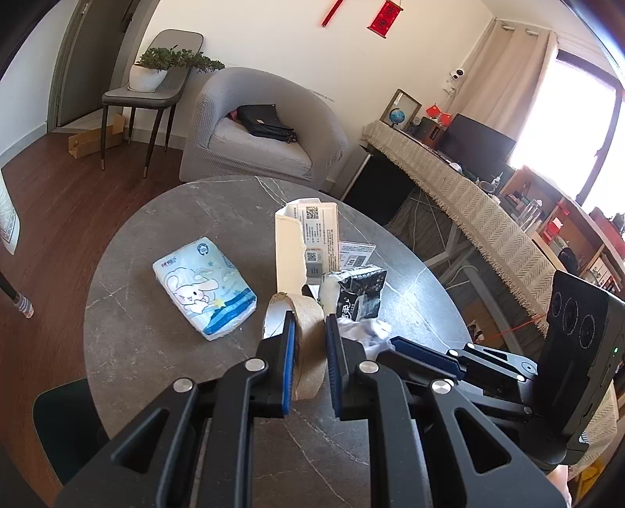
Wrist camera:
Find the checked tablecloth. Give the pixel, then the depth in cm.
I'd need a view that shows the checked tablecloth, and this one doesn't.
